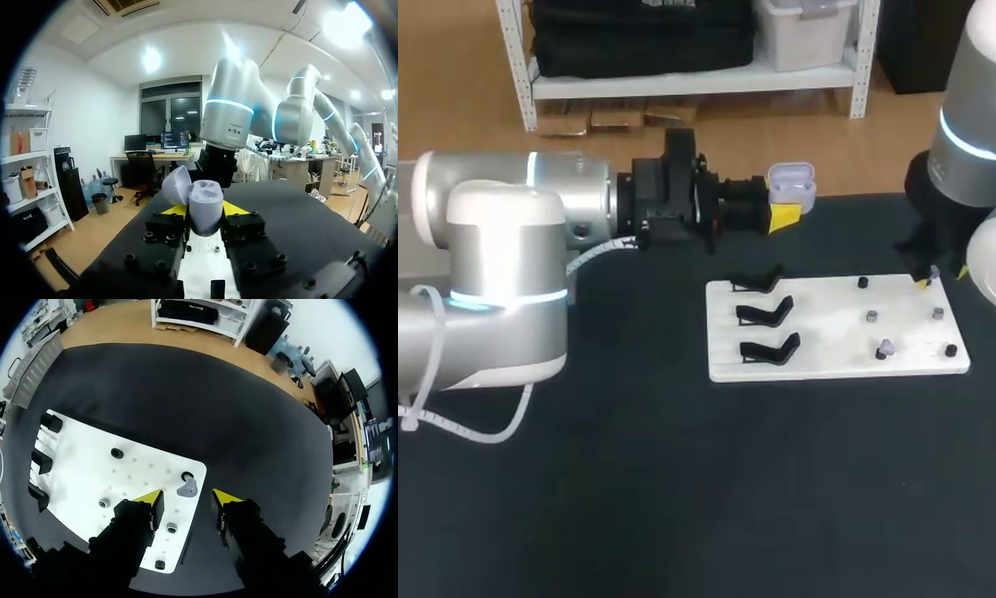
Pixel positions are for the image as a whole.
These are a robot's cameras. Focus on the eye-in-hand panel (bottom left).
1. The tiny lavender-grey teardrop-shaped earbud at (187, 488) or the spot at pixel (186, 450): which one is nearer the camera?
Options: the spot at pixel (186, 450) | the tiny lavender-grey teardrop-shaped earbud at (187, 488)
the tiny lavender-grey teardrop-shaped earbud at (187, 488)
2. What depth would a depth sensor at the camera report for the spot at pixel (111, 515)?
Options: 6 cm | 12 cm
12 cm
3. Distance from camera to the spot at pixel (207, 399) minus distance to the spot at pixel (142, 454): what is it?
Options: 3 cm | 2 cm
3 cm
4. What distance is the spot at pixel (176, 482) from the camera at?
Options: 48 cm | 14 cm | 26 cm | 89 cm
14 cm
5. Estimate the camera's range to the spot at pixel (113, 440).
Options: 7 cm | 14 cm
14 cm
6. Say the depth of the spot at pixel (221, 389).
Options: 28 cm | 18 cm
18 cm
